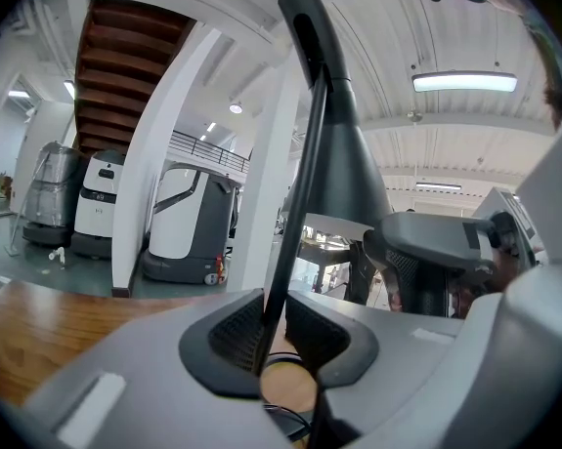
how far is the spot at pixel (151,169) from the spot at pixel (283,105) in real life
148.4cm
Distance from the spot at pixel (237,288) to the spot at pixel (250,117)?
670.2cm
In this photo, does the spot at pixel (212,248) lie less than 76cm from the point the shot was taken from?
no
What's the straight distance from the spot at pixel (179,170) over to the spot at pixel (247,277)?
102.0cm
how about the spot at pixel (179,170), is it farther than 200cm from the camera
no
Work out how far the spot at pixel (247,277) is from the camera's viewpoint.
102.3cm
How far does the spot at pixel (283,105) lie from the point of view of this shot?
101.0cm
Looking at this photo, is the spot at pixel (237,288) or the spot at pixel (151,169) farther from where the picture was taken?
the spot at pixel (151,169)
